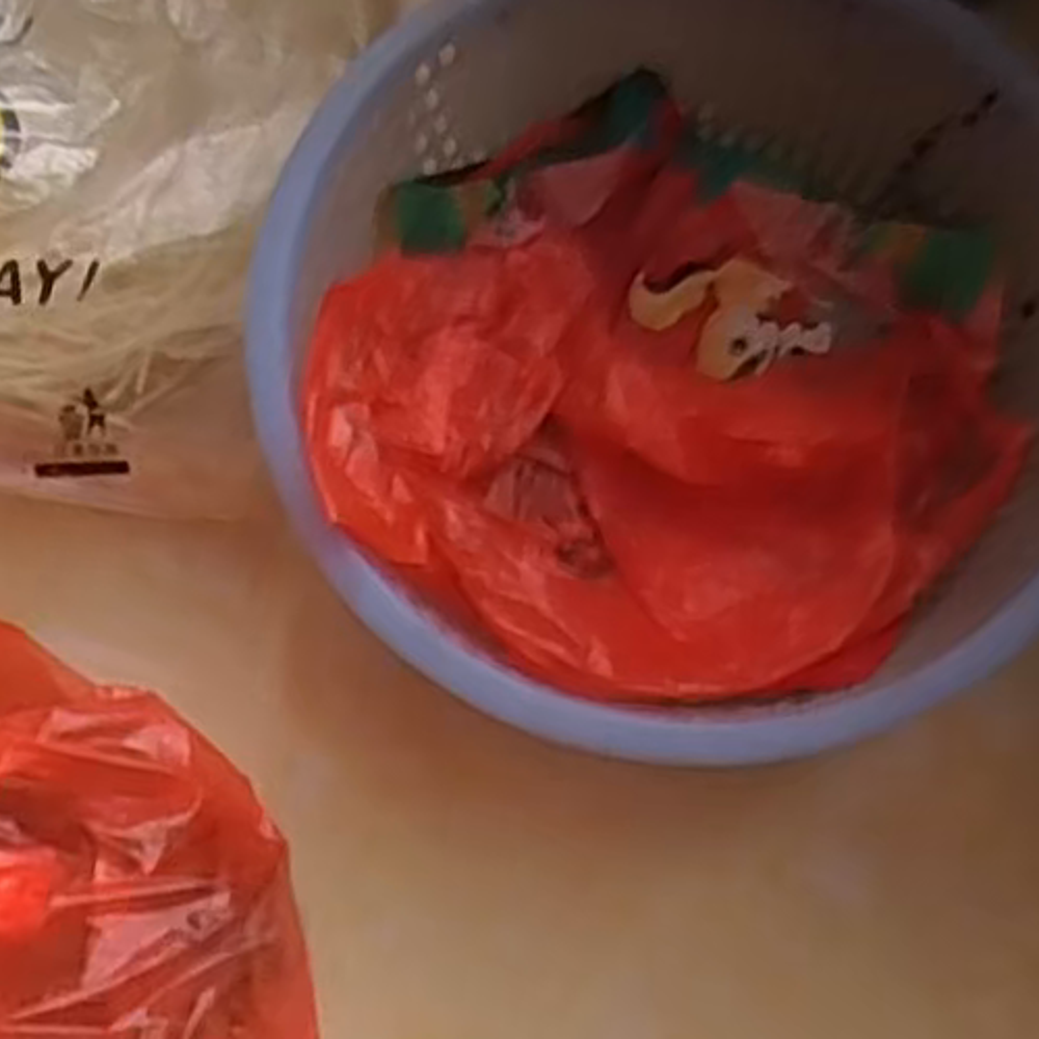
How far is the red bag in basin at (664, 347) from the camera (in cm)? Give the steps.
Opposite edges: (303, 429), (1030, 429)
Physical span ≈ 25.2 cm
Apparent span = 1030 − 303 = 727 px
Focal length ≈ 1380 px
Depth = focal length × physical span ÷ apparent span = 1380 × 25.2 ÷ 727 = 47.8 cm
